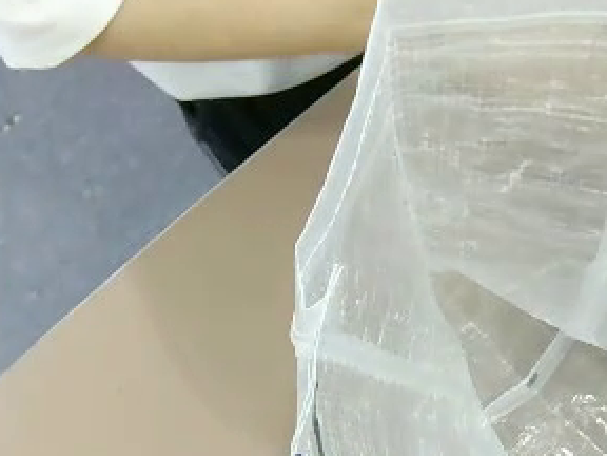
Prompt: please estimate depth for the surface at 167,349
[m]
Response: 0.442 metres

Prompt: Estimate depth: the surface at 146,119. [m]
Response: 1.609 metres

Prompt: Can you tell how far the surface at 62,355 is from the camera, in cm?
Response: 45.0 centimetres

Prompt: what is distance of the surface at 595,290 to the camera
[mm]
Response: 329 millimetres

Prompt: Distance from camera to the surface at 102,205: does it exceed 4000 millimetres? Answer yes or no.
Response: No

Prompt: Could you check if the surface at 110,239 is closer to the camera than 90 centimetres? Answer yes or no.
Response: No

